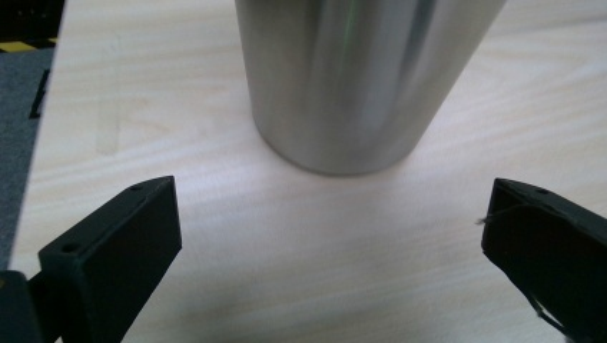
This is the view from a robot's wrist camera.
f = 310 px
Question: Work out how far the tumbler near (358, 79) is from the surface at (23, 67). [cm] Roughly is fine. Just the number.
Answer: 141

Question: Could you check which is nearer to the camera, the surface at (424, 273) or the tumbler near (358, 79)?
Answer: tumbler near (358, 79)

Question: How far from the camera would you say the surface at (392, 295) is in cm? Roughly is fine. Just the number.
Answer: 12

Question: Find the distance between the surface at (394, 187) and the surface at (424, 273). [cm] Roughly is fine. Just the number.
Answer: 4

Question: depth from camera for the surface at (378, 250)
[cm] Roughly is fine. Just the number.
Answer: 12

Question: Need depth of the surface at (434, 283) from the camera. [cm] Roughly is fine. Just the number.
Answer: 12

